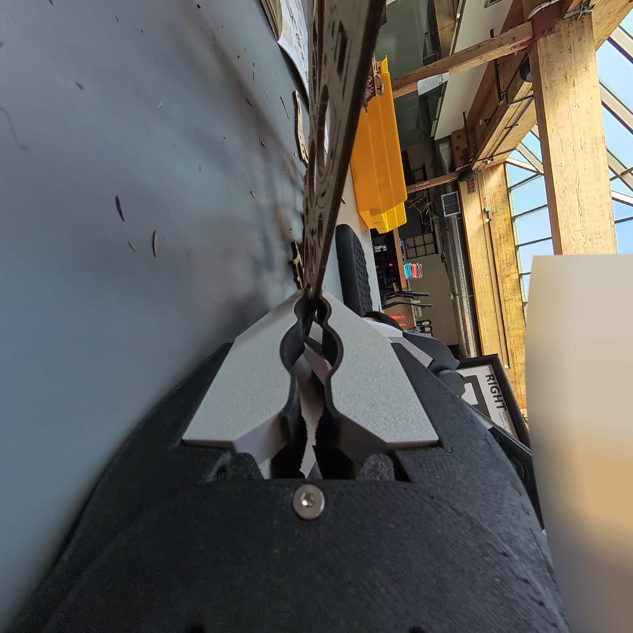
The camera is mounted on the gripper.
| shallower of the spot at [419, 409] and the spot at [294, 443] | the spot at [419, 409] |
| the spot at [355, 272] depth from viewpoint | 32 cm |
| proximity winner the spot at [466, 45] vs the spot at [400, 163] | the spot at [400, 163] |
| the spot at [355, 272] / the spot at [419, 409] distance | 27 cm |
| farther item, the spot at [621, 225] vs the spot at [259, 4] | the spot at [621, 225] |
